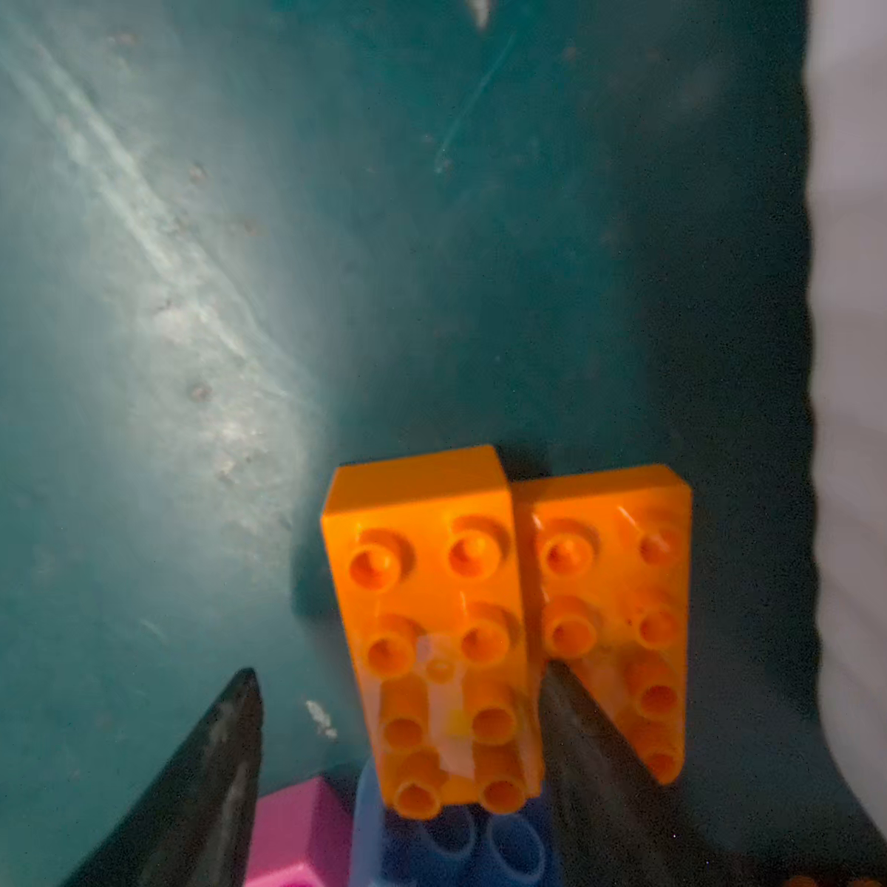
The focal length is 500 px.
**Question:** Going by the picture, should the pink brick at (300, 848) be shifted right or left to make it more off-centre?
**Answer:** left

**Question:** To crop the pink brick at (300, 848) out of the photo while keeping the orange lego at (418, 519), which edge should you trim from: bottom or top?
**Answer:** bottom

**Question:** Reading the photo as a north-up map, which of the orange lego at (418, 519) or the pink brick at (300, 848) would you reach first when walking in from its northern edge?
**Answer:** the orange lego

